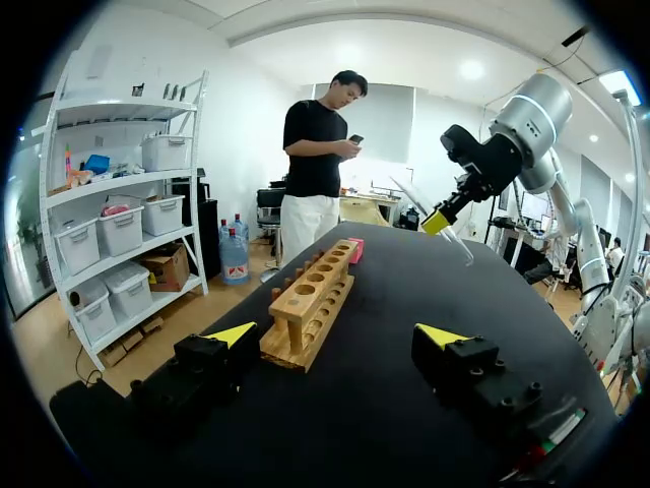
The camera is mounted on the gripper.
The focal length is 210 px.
Prompt: Depth of the point at 314,415 from the viewer? Measure in centimetres.
Response: ~15.7 cm

Prompt: Give me the range from the camera to the point at 293,294. Measure in centimetres.
Response: ~21.6 cm

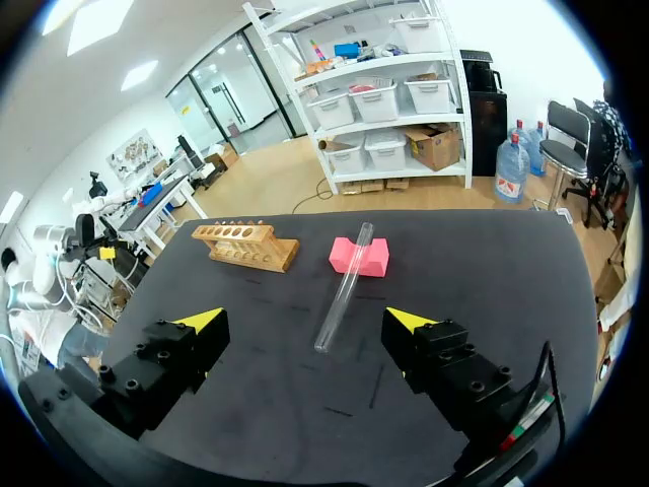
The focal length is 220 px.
Prompt: Depth of the point at 384,98 from the viewer? Measure in centimetres.
Response: ~104.8 cm

Prompt: Give me the range from the camera to the point at 492,214. Measure in centimetres.
Response: ~28.0 cm

